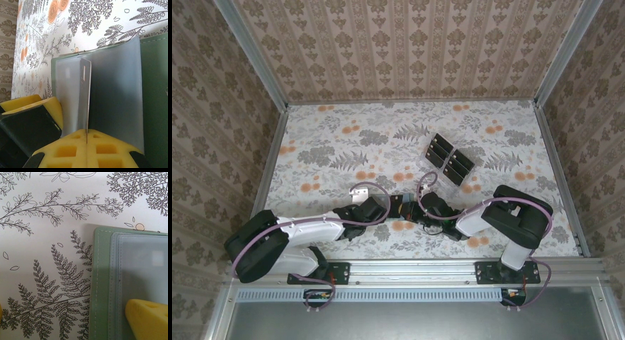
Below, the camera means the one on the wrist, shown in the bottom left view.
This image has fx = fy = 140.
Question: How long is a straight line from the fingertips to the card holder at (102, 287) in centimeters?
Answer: 2.6 centimetres

